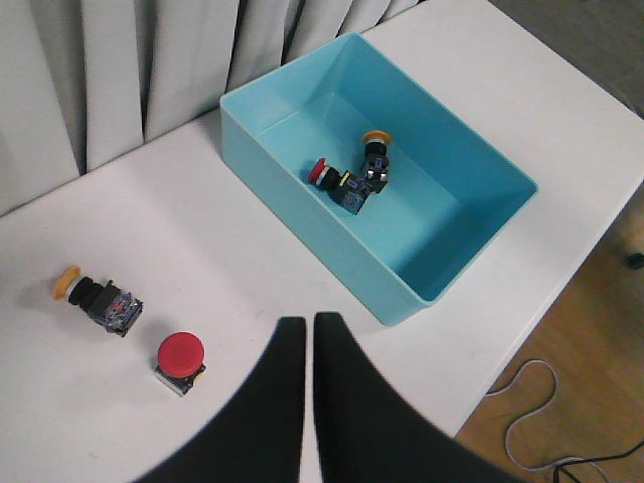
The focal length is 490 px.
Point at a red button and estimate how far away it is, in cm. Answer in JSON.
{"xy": [179, 354], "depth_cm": 41.5}
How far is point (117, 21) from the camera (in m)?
0.401
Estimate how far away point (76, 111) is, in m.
0.479
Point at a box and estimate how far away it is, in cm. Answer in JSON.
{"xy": [453, 191], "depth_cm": 67.0}
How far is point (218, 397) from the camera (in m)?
0.477
